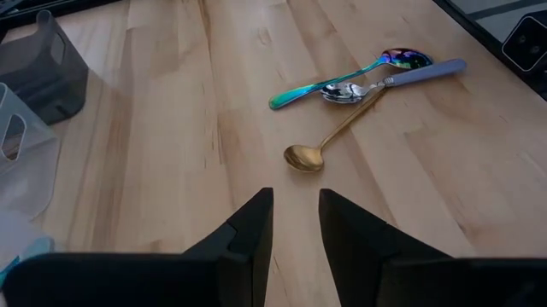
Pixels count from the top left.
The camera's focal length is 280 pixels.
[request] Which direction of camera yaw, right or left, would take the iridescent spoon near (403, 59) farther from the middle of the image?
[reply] Left
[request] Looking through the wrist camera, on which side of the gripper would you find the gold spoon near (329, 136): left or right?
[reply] Right
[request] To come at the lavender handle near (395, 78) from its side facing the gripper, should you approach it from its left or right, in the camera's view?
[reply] Left
